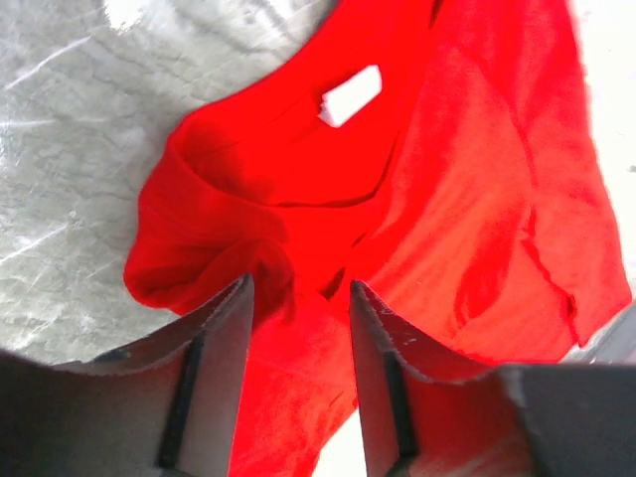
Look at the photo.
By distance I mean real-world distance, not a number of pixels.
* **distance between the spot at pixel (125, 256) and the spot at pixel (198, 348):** 0.106 m
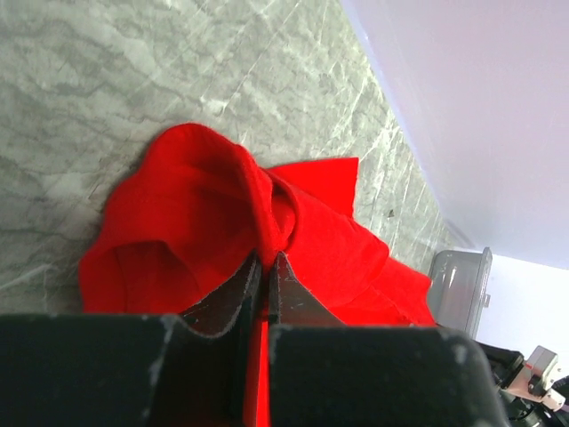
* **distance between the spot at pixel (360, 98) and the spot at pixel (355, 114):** 0.016 m
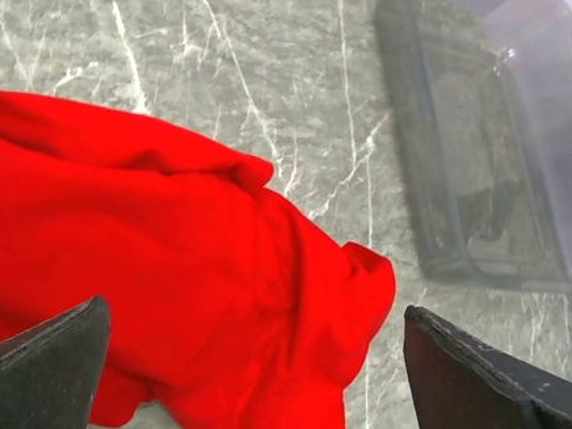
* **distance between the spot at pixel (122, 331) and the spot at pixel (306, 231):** 0.165 m
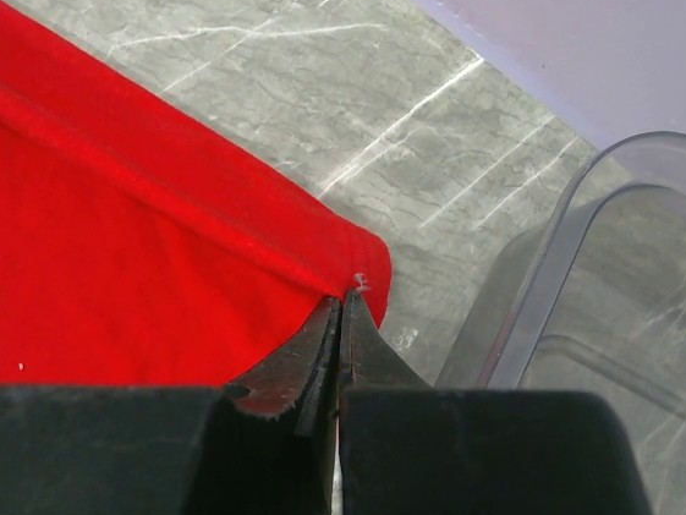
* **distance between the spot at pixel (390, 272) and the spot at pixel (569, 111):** 0.124 m
